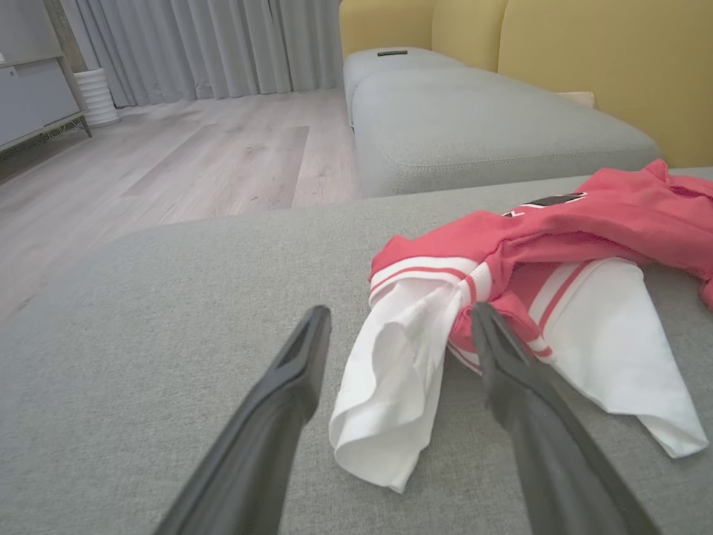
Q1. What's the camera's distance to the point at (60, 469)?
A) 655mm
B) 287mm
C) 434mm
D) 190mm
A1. D

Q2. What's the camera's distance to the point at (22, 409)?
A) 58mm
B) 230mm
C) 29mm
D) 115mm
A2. B

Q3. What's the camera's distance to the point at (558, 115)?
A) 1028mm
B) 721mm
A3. B

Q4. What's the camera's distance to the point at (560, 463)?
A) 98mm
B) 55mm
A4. B

